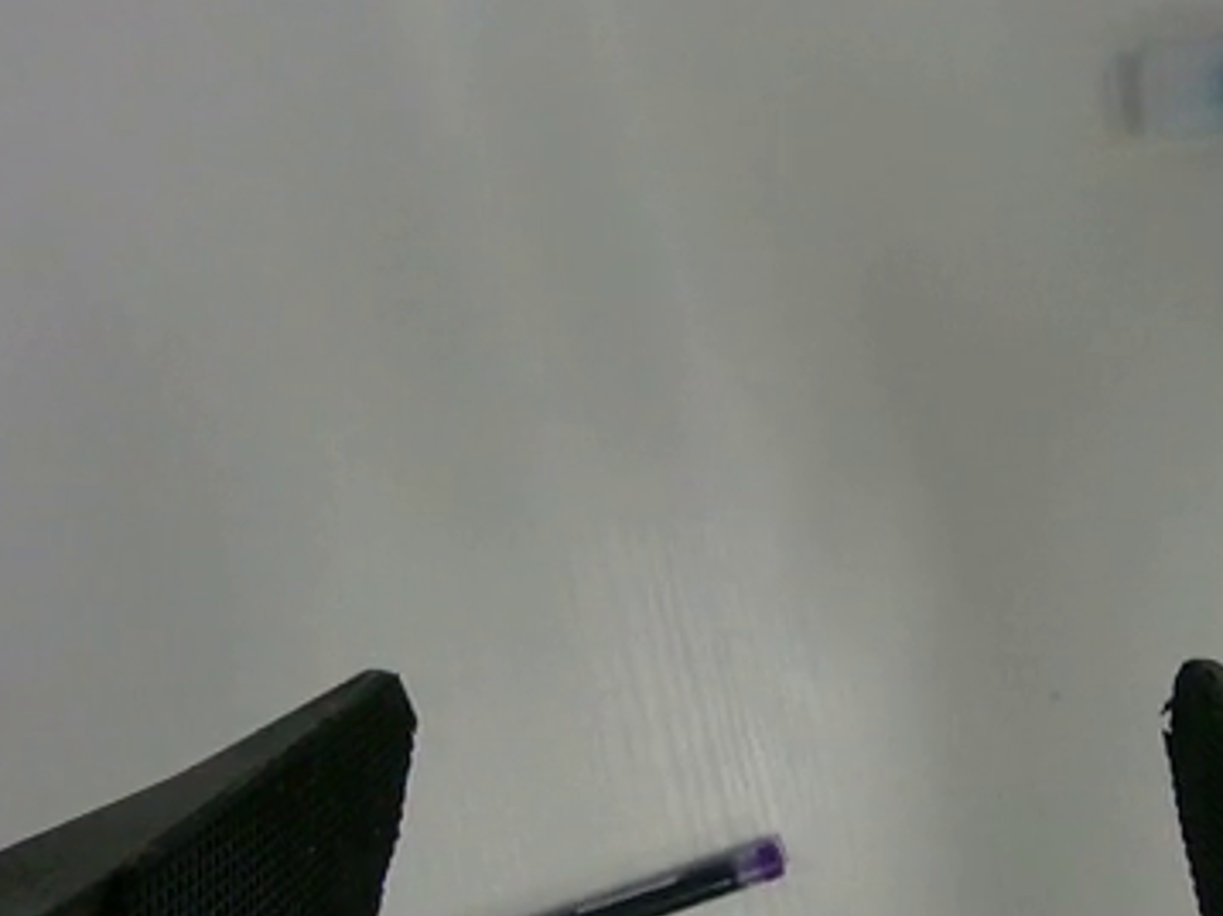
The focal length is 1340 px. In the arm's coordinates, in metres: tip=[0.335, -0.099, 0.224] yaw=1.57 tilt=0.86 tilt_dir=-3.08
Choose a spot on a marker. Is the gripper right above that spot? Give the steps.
Marker: pixel (756, 863)
Spot straight below the gripper: (849, 572)
Offset right in the image ≈ -0.025 m
Offset up in the image ≈ -0.080 m
Image right, in the arm's axes = (cos(yaw), sin(yaw)) = (cos(1.57), sin(1.57)) = (0.001, 1.000)
Image up, in the arm's axes = (-sin(yaw), cos(yaw)) = (-1.000, 0.001)
Move = offset right × image right + offset up × image up = -0.025 × (0.001, 1.000) + (-0.080) × (-1.000, 0.001) = (0.080, -0.025) m
Goal = tip + move = (0.335, -0.099) + (0.080, -0.025) = (0.415, -0.124) m
Distance to move = √(0.080² + (-0.025)²) = 0.084 m
Lined up (within 0.02 m)? 0.084 ≥ 0.02, so no
